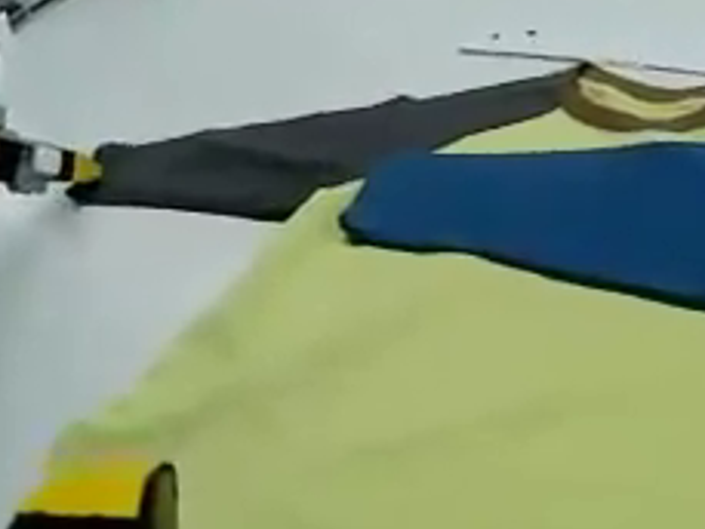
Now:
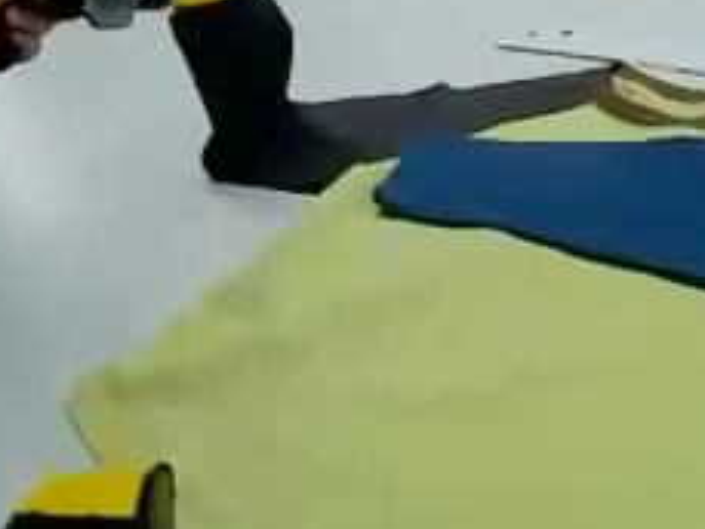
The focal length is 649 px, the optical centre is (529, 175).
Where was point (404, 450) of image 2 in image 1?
[387, 495]
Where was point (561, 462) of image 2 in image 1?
[548, 501]
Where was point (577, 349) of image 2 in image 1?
[557, 378]
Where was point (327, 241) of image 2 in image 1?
[295, 274]
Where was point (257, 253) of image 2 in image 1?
[225, 290]
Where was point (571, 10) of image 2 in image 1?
[533, 9]
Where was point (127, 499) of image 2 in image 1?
on the gripper
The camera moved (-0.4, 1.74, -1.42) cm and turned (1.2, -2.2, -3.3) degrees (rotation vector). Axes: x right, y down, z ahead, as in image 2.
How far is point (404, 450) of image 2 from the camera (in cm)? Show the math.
Match in image 1: (387, 495)
Lens distortion: too large to triangulate
Estimated depth: about 25.1 cm
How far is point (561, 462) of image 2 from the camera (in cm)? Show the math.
Match in image 1: (548, 501)
Lens distortion: too large to triangulate
Estimated depth: about 23.8 cm
